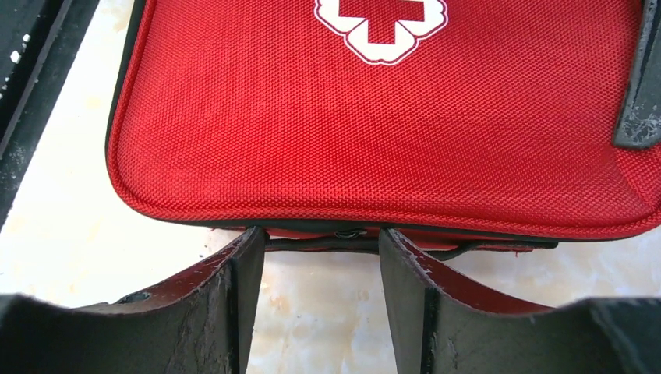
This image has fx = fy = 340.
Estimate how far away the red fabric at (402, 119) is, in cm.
15.5
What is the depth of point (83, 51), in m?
0.275
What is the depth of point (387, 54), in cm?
16.0
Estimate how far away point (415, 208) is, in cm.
13.5
